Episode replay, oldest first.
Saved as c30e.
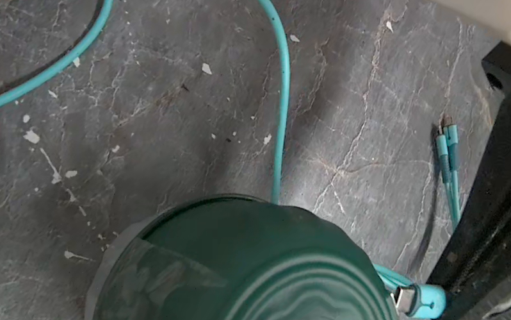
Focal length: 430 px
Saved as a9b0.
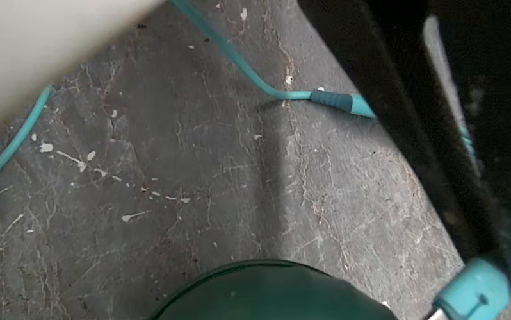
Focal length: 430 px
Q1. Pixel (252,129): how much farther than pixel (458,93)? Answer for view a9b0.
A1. Approx. 14.2 centimetres

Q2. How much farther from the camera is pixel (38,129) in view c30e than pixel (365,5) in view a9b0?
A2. 11.1 centimetres

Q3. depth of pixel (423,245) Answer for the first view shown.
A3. Approx. 28.6 centimetres

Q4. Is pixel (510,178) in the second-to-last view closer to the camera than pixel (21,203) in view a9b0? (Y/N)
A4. Y

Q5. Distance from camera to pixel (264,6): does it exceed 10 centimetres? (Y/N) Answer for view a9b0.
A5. Y

